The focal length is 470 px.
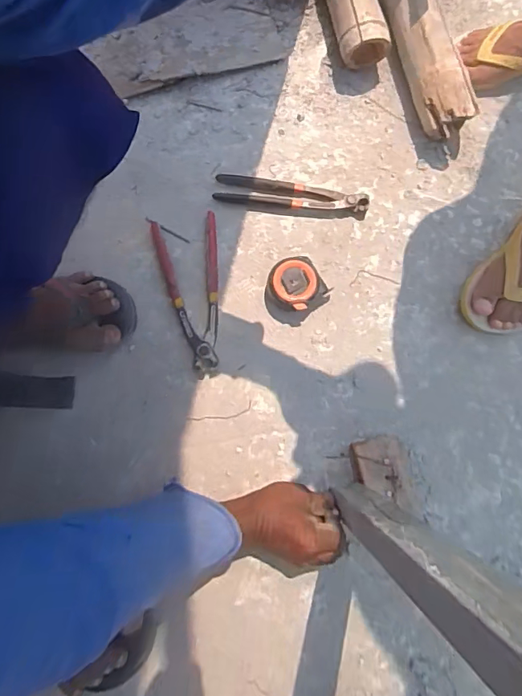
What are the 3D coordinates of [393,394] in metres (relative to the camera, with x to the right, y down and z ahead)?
(0.165, 0.044, 0.626)

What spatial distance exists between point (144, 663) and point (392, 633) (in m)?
0.273

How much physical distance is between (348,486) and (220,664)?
23.3 cm

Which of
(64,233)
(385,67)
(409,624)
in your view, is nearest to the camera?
(64,233)

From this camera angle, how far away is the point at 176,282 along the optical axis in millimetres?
632

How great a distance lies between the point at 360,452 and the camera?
0.589 metres

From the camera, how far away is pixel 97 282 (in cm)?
61.1

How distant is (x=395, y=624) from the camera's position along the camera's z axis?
0.596m

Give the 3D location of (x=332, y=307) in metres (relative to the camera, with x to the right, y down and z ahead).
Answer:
(0.095, -0.067, 0.636)

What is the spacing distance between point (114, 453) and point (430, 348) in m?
0.425

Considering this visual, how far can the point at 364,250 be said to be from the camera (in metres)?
0.643

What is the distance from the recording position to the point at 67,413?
620 mm

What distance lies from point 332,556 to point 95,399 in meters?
0.331

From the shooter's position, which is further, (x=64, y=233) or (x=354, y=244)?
(x=354, y=244)

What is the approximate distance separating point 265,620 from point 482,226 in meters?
0.561

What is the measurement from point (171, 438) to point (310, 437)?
17.4 cm

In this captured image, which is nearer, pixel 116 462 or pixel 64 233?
pixel 64 233

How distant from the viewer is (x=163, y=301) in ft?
2.052

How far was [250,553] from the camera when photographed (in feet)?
1.994

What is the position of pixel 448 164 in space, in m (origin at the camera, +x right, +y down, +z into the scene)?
(0.276, -0.279, 0.656)

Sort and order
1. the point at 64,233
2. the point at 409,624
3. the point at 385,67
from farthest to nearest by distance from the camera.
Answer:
1. the point at 385,67
2. the point at 409,624
3. the point at 64,233

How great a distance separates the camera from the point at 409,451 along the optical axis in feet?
2.020

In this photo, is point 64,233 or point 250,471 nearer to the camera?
point 64,233
